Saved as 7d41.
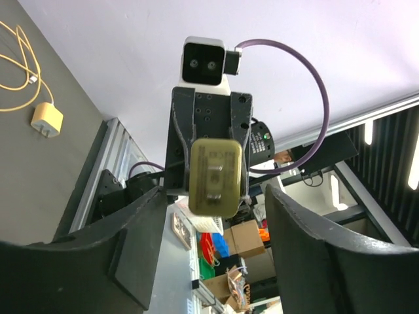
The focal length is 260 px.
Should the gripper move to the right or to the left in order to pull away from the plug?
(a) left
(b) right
(b) right
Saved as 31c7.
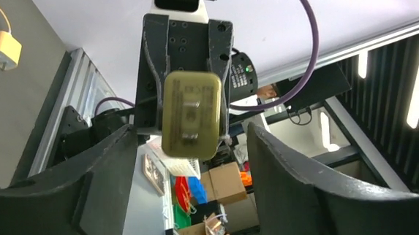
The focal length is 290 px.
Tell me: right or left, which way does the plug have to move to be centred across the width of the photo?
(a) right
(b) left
(a) right
